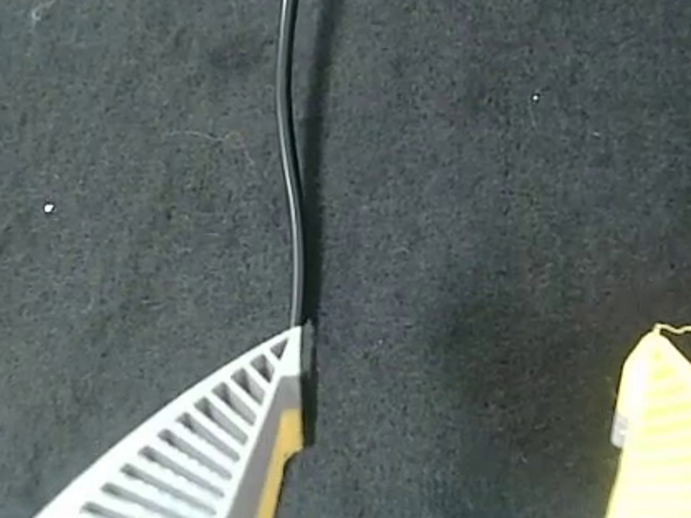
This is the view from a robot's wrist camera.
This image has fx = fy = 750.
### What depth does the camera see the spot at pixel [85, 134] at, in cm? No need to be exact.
Its depth is about 19 cm.

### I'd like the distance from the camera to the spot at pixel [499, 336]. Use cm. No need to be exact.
About 15 cm.

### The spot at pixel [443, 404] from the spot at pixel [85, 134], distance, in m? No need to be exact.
Estimated: 0.11 m.

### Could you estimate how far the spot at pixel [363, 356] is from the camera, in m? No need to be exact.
I'd estimate 0.16 m.

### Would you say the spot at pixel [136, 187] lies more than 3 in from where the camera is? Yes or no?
Yes.

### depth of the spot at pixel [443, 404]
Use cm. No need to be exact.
It's 16 cm away.

